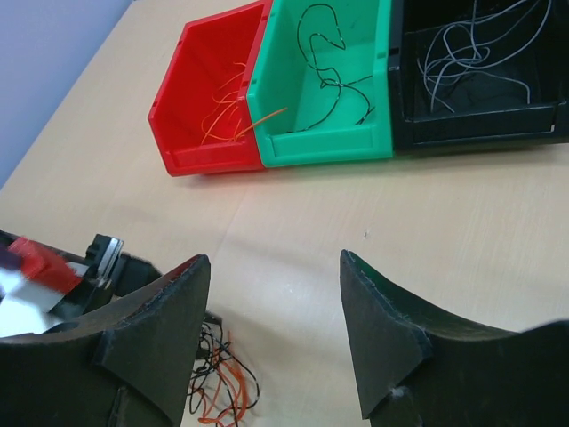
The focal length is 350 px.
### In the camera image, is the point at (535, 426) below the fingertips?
Yes.

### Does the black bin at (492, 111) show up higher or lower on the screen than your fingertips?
The black bin at (492, 111) is higher in the shot.

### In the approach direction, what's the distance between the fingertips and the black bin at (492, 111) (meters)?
0.131 m.

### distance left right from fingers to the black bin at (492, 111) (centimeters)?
Should be 15.1 cm right.

